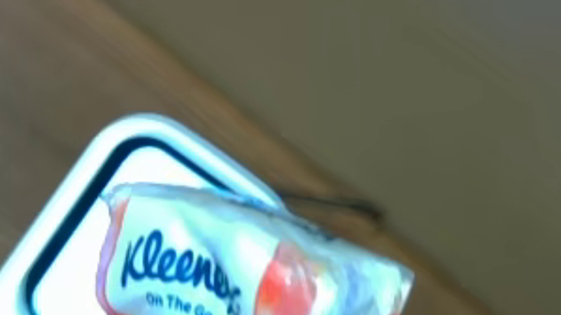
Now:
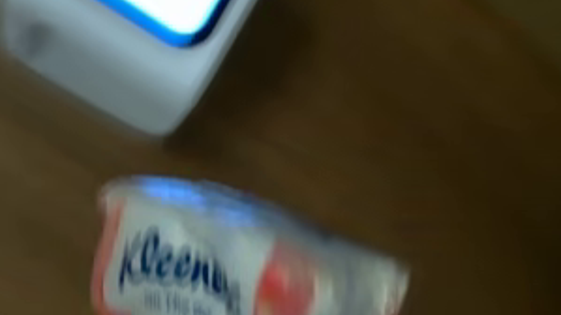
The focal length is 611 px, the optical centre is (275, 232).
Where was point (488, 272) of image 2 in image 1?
out of view
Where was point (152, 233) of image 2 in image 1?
moved
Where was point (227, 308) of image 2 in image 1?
moved
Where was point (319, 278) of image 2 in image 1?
moved
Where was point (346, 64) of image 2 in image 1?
out of view
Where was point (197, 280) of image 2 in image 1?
moved
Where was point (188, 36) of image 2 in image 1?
out of view
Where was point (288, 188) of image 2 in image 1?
out of view
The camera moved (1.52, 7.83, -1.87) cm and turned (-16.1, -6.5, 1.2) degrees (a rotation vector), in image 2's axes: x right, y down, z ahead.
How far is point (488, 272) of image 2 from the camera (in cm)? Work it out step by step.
In image 1: out of view, so can't triangulate
Depth ~ 38.6 cm
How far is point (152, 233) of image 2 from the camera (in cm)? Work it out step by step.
In image 1: it moved, so can't triangulate
Depth ~ 10.6 cm
